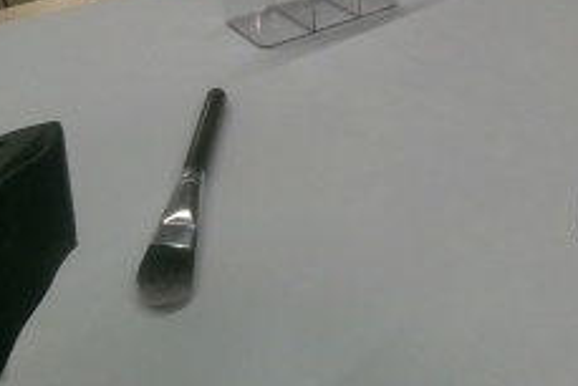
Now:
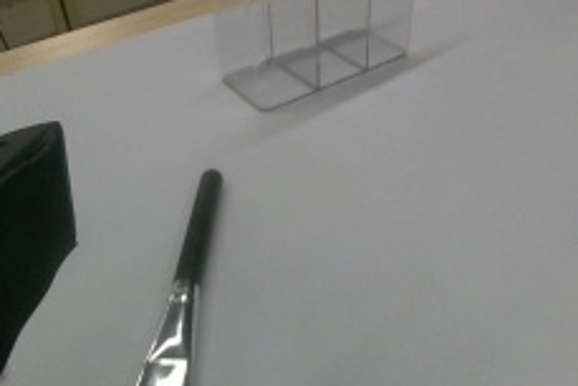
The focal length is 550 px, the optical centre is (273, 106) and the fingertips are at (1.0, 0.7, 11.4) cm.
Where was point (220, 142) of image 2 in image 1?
[223, 75]
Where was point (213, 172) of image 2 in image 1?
[217, 91]
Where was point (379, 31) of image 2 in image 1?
out of view
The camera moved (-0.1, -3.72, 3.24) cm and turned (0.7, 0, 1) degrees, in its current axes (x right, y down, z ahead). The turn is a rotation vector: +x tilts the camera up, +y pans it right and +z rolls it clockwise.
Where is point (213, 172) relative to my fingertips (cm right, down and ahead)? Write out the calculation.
In image 1: (217, 91)
Lens distortion: small
With the camera's turn undone = (217, 91) rotated by (-0.7, 0, -1) degrees = (217, 99)
Shift in y = 99 − 172 = -73 px
Pixels from centre = 99 − 106 = -7 px
Depth = (focal length × move down − pixels from centre × move ahead) / shift = (550 × (-3.72) − (-7) × 3.24) / (-73) = (-2046 − (-22.68)) / (-73) = -2023.32 / (-73) = 27.7 cm
Right of the camera = (x − centre x) × depth / focal length = (213 − 273) × 27.7 / 550 = -3.0 cm
Down from the camera = (y − centre y) × depth / focal length = (172 − 106) × 27.7 / 550 = 3.3 cm
From the fingertips = (right, down, depth) − fingertips = (-3.0, 3.3, 27.7) − (1.0, 0.7, 11.4) = (-4.0, 2.6, 16.3) cm
Between the fingers? no
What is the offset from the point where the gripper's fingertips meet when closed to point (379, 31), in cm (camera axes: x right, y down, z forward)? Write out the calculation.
In image 1: out of view, so can't triangulate
Depth by eye ≈ 36.5 cm
Right of the camera = (x − centre x) × depth / focal length = (379 − 273) × 36.5 / 550 = 7.0 cm
Down from the camera = (y − centre y) × depth / focal length = (31 − 106) × 36.5 / 550 = -5.0 cm
From the fingertips = (right, down, depth) − fingertips = (7.0, -5.0, 36.5) − (1.0, 0.7, 11.4) = (6.0, -5.7, 25.1) cm
Between the fingers? no
